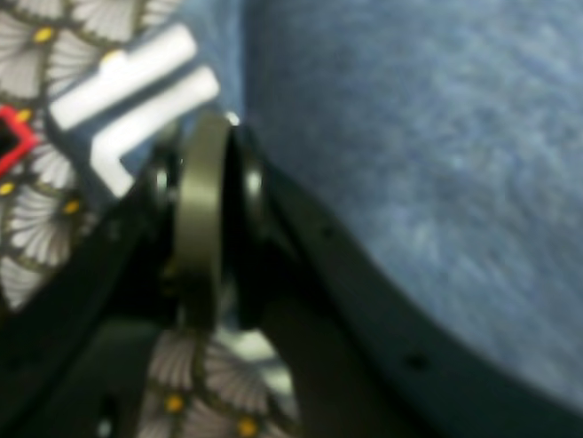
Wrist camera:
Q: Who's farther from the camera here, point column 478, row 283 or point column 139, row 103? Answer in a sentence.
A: The farther one is point column 478, row 283.
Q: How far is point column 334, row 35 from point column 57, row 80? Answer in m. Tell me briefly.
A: ~0.095 metres
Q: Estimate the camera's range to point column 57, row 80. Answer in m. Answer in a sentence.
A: It's roughly 0.158 metres from the lens.
